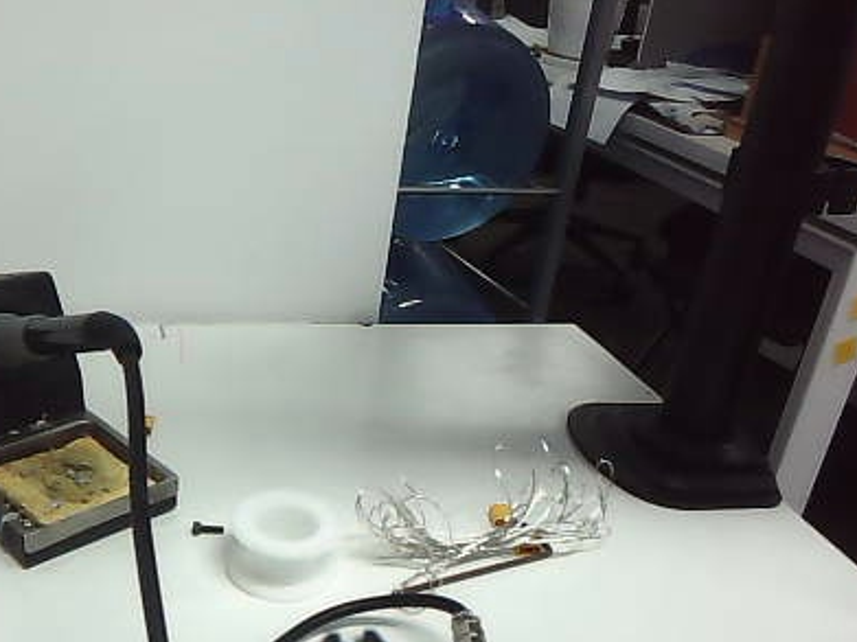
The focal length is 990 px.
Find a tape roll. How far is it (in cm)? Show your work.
Pixel: (283, 540)
Endpoints: (229, 545), (336, 545)
Size in pixels = 336 - 229 = 107 px
Physical size ≈ 4.3 cm
Distance from the camera = focal length · physical size / size in pixels = 990 · 4.3 / 107 = 39.8 cm
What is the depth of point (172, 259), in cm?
64.0
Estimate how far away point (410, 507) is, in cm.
45.8
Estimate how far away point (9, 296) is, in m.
0.446
